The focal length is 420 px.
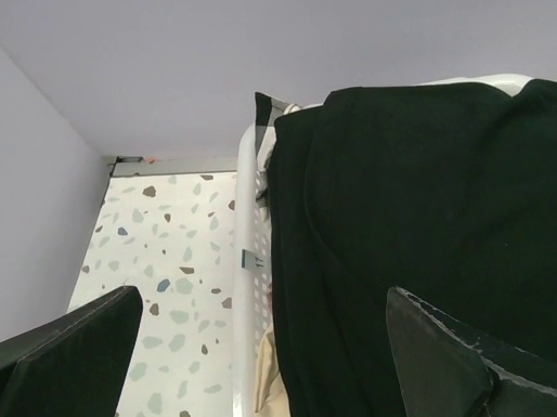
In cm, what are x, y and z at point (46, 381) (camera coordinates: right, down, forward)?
(-4.9, 3.6, 8.7)

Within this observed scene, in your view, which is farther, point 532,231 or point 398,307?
point 532,231

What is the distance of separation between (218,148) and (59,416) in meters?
0.46

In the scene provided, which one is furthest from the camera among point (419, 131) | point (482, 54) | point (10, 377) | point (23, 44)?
point (23, 44)

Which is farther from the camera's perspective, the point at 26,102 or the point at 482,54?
the point at 26,102

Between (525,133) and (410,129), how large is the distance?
0.230 feet

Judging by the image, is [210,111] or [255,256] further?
[210,111]

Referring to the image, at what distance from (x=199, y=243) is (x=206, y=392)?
15.6 cm

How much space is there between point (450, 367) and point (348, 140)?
209mm

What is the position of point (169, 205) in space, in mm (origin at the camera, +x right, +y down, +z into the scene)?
(-128, -3, 499)

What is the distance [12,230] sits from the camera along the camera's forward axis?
43.4 cm

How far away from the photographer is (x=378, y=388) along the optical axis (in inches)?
9.24

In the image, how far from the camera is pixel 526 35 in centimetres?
36.0

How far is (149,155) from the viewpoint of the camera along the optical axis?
56.6cm

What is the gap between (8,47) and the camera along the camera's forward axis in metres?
0.43

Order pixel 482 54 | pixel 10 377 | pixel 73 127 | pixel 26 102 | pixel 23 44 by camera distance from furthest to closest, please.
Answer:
pixel 73 127
pixel 26 102
pixel 23 44
pixel 482 54
pixel 10 377

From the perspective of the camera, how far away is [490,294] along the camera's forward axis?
0.23 metres

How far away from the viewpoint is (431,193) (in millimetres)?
251

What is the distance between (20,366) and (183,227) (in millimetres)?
403

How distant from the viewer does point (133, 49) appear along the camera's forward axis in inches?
16.54

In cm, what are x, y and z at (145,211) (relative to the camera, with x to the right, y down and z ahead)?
(-15.7, 0.4, 50.2)

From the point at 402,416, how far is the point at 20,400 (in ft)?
0.68

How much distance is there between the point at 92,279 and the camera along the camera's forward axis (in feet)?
1.53
